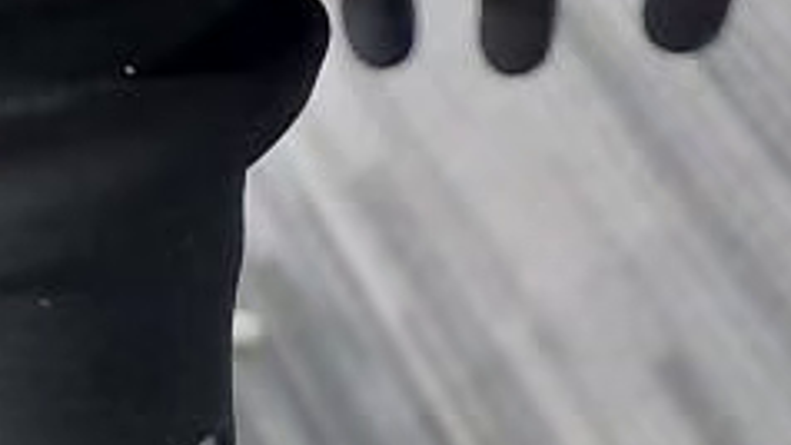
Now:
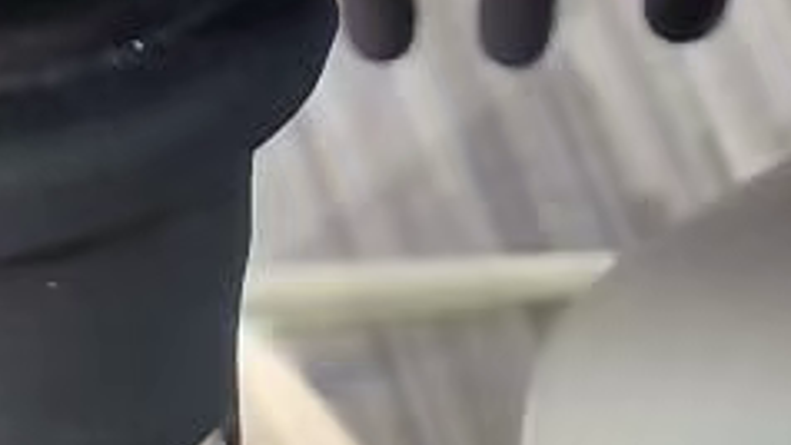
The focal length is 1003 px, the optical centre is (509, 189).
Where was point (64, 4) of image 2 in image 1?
on the gripper
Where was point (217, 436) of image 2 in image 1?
on the gripper
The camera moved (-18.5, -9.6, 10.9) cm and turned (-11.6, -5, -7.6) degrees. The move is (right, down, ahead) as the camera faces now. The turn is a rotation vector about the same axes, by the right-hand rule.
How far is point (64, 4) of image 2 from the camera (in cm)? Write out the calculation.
In image 1: it moves with the camera, so can't triangulate
Estimated depth ≈ 5.2 cm
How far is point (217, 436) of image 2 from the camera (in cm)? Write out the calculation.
In image 1: it moves with the camera, so can't triangulate
Estimated depth ≈ 7.7 cm
